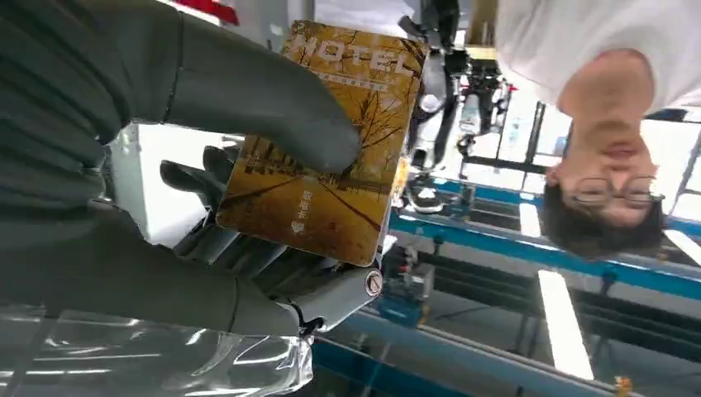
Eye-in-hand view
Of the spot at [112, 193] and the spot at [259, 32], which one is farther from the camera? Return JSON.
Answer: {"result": "spot at [112, 193]"}
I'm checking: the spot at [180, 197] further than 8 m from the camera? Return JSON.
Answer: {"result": false}
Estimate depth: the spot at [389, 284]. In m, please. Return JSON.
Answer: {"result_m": 2.23}
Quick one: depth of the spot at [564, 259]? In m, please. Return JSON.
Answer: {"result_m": 3.75}
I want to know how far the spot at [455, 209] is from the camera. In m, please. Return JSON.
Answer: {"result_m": 4.27}
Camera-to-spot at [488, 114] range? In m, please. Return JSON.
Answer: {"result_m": 3.90}
